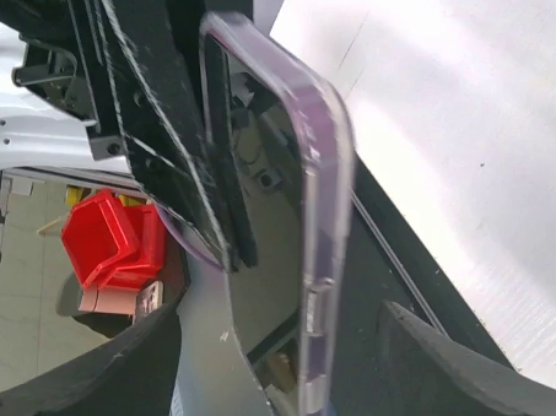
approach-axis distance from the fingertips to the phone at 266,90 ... 1.7 centimetres.
